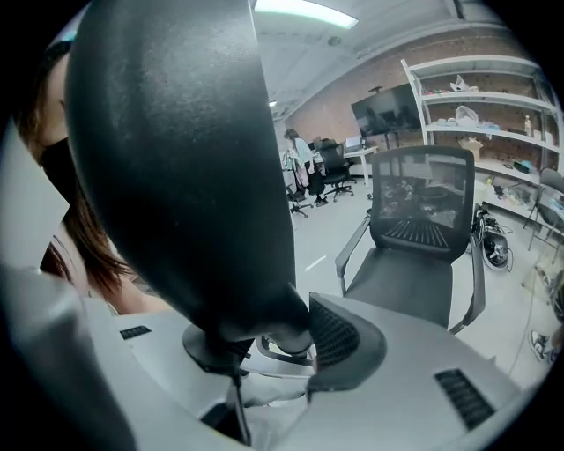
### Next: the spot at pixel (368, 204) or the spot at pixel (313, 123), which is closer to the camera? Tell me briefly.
The spot at pixel (368, 204), I think.

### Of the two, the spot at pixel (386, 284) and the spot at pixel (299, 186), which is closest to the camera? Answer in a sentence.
The spot at pixel (386, 284) is closer to the camera.

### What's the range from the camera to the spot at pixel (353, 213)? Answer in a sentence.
It's 205 centimetres away.

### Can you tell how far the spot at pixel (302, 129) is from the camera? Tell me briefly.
Around 409 centimetres.

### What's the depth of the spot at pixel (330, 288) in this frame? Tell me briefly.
Estimated at 121 centimetres.

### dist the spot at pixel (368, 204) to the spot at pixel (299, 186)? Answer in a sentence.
I'd say 127 centimetres.

